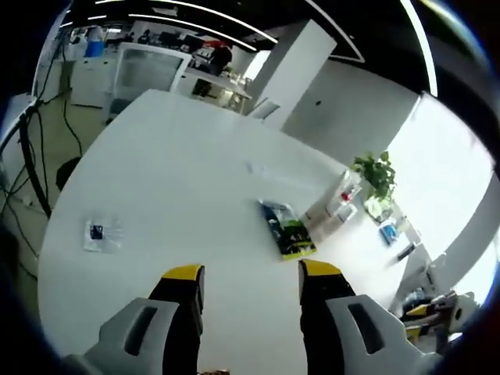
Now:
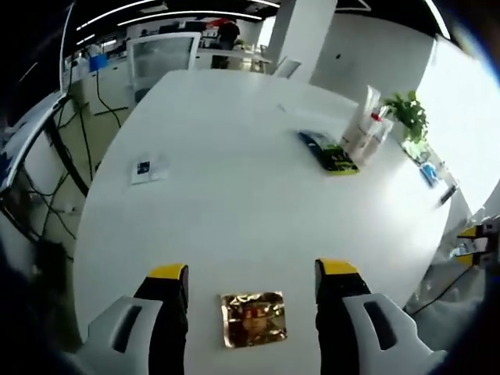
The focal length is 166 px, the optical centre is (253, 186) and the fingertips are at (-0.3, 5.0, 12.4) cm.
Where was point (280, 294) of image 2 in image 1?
[227, 371]
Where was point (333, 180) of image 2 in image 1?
[286, 264]
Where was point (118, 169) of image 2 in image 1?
[72, 223]
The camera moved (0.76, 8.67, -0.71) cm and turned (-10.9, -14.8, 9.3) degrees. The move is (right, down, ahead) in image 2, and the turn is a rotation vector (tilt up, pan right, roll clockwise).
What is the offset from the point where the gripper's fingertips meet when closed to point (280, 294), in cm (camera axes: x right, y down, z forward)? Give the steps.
Same point in image 1: (227, 371)
Lens distortion: too large to triangulate
Depth ~ 14.6 cm
Right of the camera ~ 2.9 cm
Down from the camera ~ 11.3 cm
From the fingertips = (right, down, depth) - fingertips = (2.9, 11.3, 14.6) - (-0.3, 5.0, 12.4) = (3.2, 6.3, 2.2) cm
Between the fingers? no
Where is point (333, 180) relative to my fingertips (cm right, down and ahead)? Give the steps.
Same point in image 1: (286, 264)
Lens distortion: too large to triangulate
Depth ~ 28.3 cm
Right of the camera ~ 14.9 cm
Down from the camera ~ -1.1 cm
From the fingertips = (right, down, depth) - fingertips = (14.9, -1.1, 28.3) - (-0.3, 5.0, 12.4) = (15.2, -6.1, 15.9) cm
Between the fingers? no
